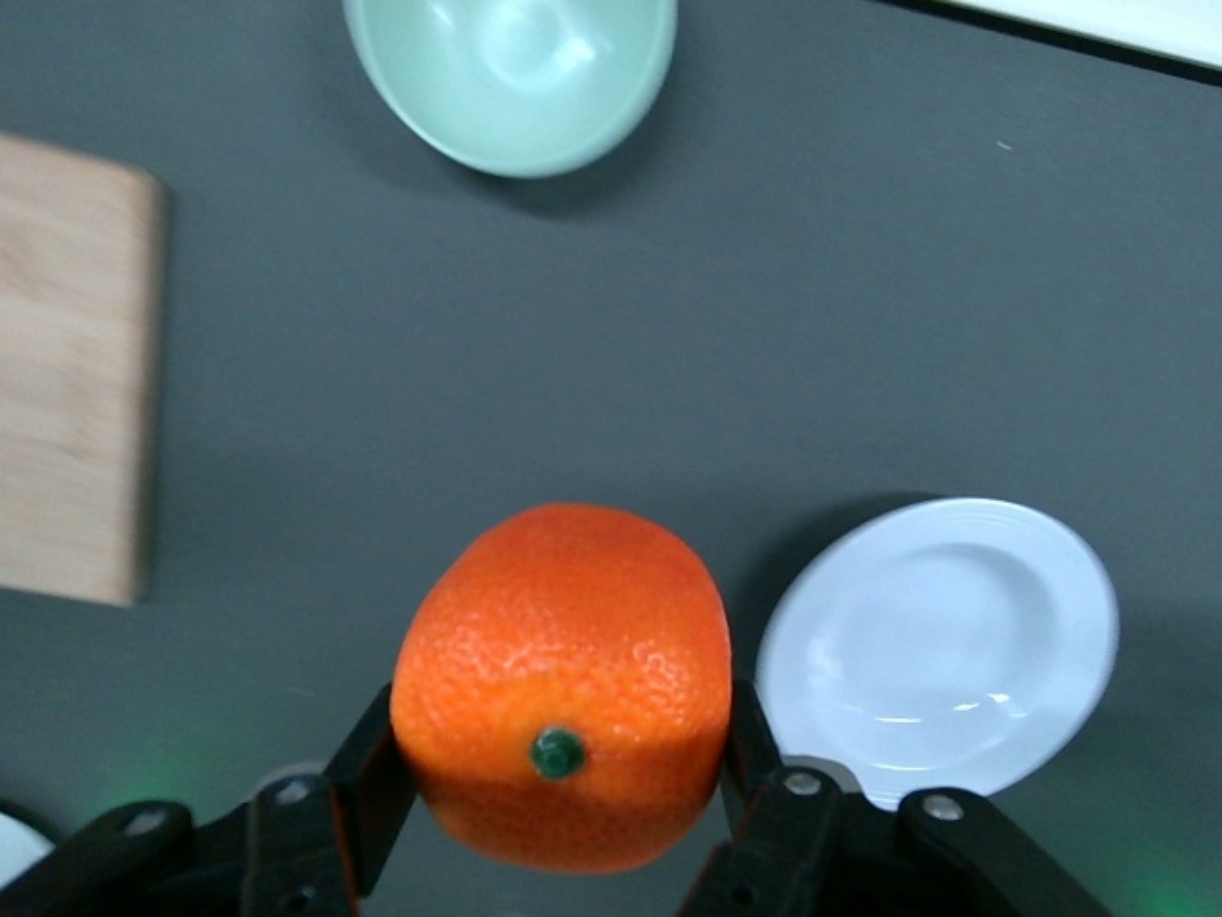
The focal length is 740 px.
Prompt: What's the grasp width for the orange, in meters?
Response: Something like 0.059 meters.

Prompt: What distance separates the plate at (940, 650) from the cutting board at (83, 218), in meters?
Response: Straight line: 0.539 meters.

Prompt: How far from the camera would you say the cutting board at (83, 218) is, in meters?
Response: The depth is 0.358 meters.

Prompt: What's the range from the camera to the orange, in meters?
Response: It's about 0.120 meters away.

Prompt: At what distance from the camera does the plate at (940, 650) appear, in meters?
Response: Somewhere near 0.473 meters.

